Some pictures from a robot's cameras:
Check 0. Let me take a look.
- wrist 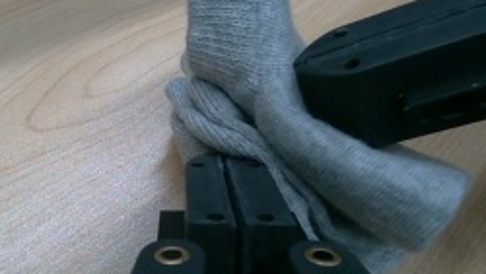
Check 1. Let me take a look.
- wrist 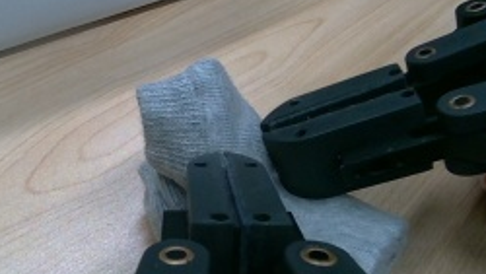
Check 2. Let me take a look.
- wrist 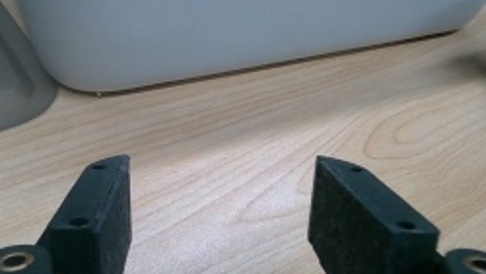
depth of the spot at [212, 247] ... 0.149 metres.
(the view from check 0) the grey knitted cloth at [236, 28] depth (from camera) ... 0.088 metres.
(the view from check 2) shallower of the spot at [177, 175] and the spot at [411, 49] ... The spot at [177, 175].
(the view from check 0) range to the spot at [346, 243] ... 0.090 metres.
